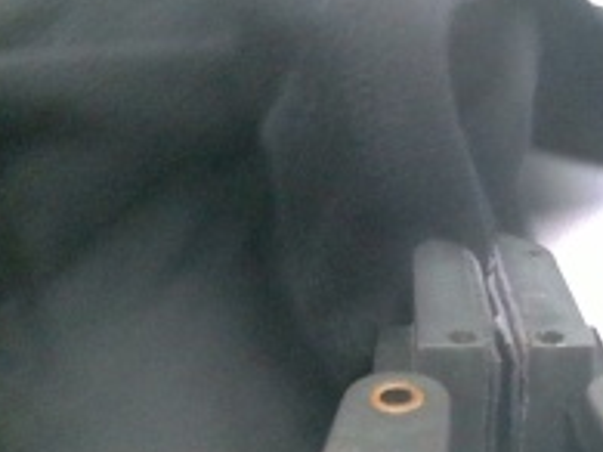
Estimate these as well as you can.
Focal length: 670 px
Query: Judging by depth only, is point x=143, y=78 nearer to the viewer than point x=335, y=298?
A: Yes B: No
Result: B
Query: Camera-to-point x=88, y=35 range?
A: 4 centimetres B: 18 centimetres C: 9 centimetres D: 38 centimetres
Result: B
Query: Which of these is closer to the viewer: the garment @ x=381, y=75 or point x=35, y=20?
A: point x=35, y=20 B: the garment @ x=381, y=75
Result: B
